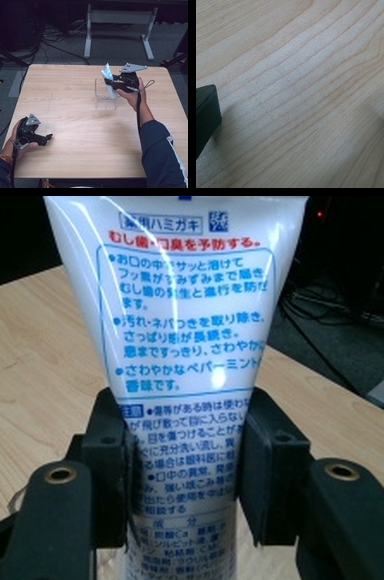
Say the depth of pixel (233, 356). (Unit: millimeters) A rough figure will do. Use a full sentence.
From the lens, pixel (233, 356) is about 82mm away.
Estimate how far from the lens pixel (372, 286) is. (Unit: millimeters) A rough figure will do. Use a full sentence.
The camera's distance to pixel (372, 286) comes out to 1653mm.
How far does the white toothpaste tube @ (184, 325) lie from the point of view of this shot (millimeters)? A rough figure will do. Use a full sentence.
The white toothpaste tube @ (184, 325) lies at roughly 79mm from the camera.
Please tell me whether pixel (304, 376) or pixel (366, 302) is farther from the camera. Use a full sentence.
Of pixel (304, 376) and pixel (366, 302), the one with the larger depth is pixel (366, 302).
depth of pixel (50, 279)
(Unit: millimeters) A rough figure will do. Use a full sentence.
Looking through the camera, pixel (50, 279) is about 476mm away.
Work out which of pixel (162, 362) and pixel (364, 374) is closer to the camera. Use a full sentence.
Between pixel (162, 362) and pixel (364, 374), the lens is nearest to pixel (162, 362).
